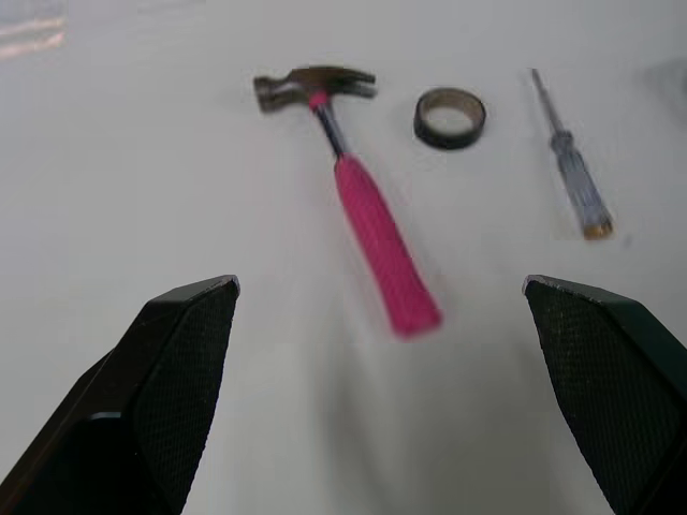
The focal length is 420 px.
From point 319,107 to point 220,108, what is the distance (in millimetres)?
62

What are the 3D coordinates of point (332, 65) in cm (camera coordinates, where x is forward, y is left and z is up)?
(25.9, 0.7, 11.6)

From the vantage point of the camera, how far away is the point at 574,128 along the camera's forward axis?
24.7 cm

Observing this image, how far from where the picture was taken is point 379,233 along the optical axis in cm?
20.0

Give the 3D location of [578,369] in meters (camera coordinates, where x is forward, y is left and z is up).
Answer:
(0.080, -0.045, -0.022)

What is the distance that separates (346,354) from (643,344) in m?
0.136

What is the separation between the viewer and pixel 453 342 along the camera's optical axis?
7.48 inches

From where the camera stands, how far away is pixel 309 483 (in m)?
0.163

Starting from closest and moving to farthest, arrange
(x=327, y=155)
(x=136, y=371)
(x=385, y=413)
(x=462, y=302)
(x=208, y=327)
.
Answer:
(x=136, y=371)
(x=208, y=327)
(x=385, y=413)
(x=462, y=302)
(x=327, y=155)

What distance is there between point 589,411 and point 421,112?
0.202 m

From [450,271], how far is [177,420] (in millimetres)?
162

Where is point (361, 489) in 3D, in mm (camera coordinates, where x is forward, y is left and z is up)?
(163, -7, -91)

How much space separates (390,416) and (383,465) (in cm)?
1.9

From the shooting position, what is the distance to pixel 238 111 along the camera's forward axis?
0.256 metres

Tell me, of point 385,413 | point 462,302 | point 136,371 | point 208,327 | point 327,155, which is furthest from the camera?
point 327,155

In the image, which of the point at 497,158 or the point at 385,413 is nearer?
the point at 385,413

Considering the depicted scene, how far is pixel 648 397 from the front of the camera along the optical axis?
6.1 cm

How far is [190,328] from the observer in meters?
0.073

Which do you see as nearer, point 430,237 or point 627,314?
point 627,314

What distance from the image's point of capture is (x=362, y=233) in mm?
203

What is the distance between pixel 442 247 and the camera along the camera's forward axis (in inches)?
8.40

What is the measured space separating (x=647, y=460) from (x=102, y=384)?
0.079m

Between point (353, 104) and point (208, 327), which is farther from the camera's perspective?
point (353, 104)
